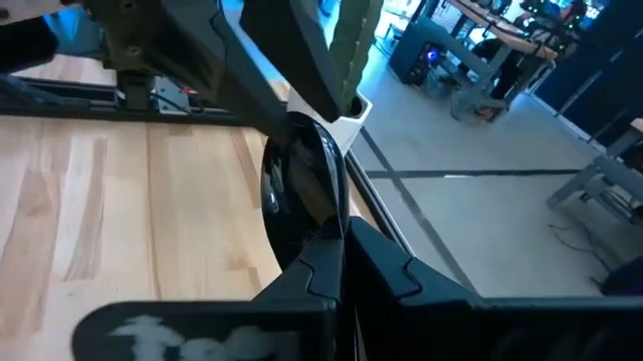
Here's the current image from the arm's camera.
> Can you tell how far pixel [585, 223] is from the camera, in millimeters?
Roughly 2656 millimeters
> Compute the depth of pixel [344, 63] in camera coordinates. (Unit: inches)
Roughly 19.6 inches
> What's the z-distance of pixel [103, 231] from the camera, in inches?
Roughly 15.7 inches
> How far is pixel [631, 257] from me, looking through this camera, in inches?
Roughly 98.4 inches
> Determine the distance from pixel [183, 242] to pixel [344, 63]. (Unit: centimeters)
Roughly 34.3 centimeters
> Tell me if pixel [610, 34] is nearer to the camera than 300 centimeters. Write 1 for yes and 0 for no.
0
